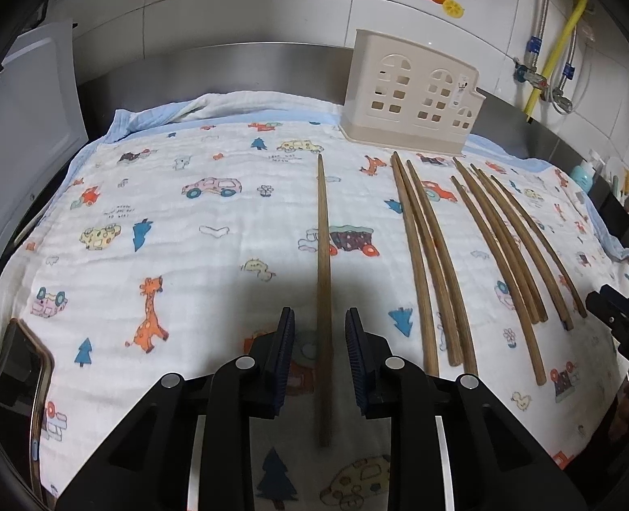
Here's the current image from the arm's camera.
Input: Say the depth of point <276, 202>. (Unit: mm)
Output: 189 millimeters.
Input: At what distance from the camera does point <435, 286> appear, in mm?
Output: 153 millimeters.
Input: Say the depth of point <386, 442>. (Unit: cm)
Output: 9.0 centimeters.
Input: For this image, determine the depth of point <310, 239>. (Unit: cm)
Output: 16.7 centimeters.
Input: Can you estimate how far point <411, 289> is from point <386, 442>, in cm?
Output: 9.3 centimeters.
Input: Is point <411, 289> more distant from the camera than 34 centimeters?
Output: No.
